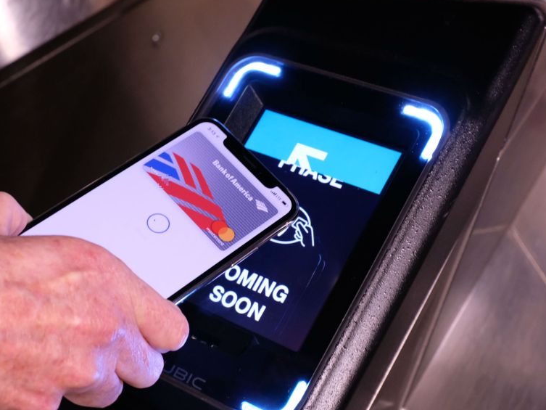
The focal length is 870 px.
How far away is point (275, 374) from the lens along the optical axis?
53cm

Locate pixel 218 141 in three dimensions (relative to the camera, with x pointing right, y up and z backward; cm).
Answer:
(-4, 4, -59)

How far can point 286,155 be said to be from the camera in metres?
0.61

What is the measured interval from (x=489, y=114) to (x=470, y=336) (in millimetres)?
318

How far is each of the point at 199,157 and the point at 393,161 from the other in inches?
5.0

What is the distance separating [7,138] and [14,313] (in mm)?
614

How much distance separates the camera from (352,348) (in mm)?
531

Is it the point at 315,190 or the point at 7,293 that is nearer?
the point at 7,293

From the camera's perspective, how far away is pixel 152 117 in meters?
1.28

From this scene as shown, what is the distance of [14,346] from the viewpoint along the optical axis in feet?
1.48

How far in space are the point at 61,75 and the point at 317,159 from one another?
0.57 meters

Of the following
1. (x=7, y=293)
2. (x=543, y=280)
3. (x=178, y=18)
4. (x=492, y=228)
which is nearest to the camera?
(x=7, y=293)

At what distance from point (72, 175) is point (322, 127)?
2.06 feet

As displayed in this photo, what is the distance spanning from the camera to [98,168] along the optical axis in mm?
1208

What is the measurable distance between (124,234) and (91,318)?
0.09 meters

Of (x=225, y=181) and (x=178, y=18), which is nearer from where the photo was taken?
(x=225, y=181)

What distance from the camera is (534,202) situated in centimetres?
101

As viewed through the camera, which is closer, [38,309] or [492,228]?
[38,309]

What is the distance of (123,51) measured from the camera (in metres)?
1.16

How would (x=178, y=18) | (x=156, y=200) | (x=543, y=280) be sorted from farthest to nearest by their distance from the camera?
(x=178, y=18)
(x=543, y=280)
(x=156, y=200)

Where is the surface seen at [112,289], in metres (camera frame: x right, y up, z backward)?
(-0.09, -0.05, -0.48)

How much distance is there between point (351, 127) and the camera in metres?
0.60

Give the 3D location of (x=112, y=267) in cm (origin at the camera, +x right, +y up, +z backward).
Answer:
(-9, -4, -49)
